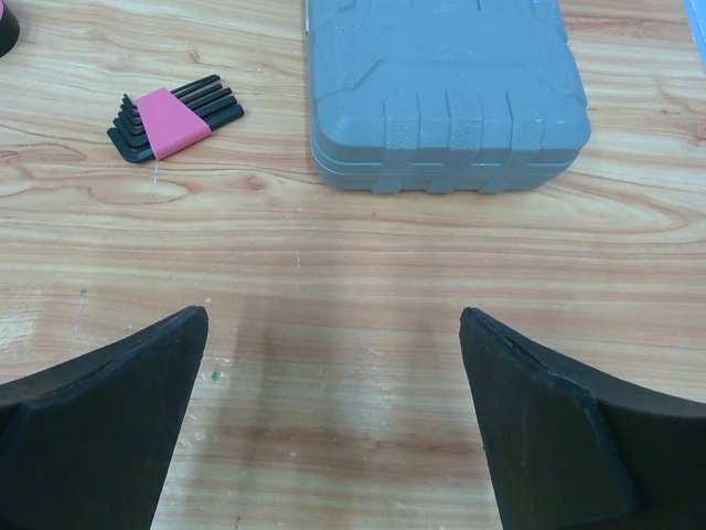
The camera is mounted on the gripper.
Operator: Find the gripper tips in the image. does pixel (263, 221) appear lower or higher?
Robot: higher
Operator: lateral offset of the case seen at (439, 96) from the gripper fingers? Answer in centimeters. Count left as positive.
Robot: -4.3
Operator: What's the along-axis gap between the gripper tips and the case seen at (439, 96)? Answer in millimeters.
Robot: 82
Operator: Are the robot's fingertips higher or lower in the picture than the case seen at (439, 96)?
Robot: lower
